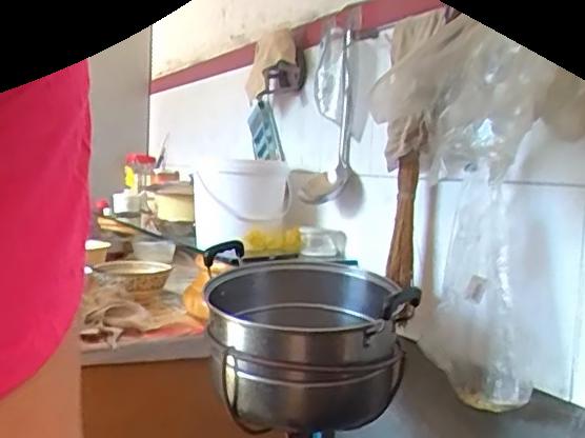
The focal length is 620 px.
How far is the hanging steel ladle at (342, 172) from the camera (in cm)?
134.2
